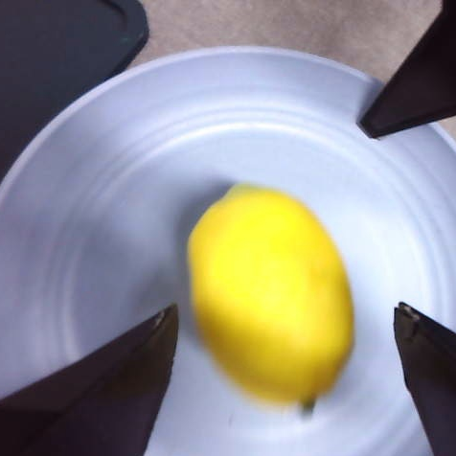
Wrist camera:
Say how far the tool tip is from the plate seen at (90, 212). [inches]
4.8 inches, roughly.
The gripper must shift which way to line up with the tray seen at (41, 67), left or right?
Looks like left.
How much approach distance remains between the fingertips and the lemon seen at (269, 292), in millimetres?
25 millimetres ahead.
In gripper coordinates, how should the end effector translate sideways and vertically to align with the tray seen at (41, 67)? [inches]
You'd move 5.6 inches left and 2.8 inches up.
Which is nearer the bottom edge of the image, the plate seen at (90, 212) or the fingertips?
The fingertips are nearer the bottom of the image than the plate seen at (90, 212).
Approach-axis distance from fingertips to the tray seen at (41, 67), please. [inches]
Something like 6.2 inches.
